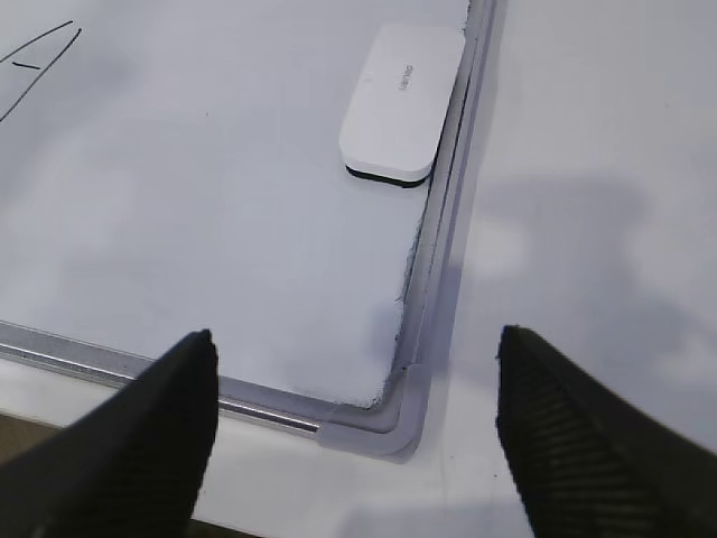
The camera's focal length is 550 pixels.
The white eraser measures 0.062 m across.
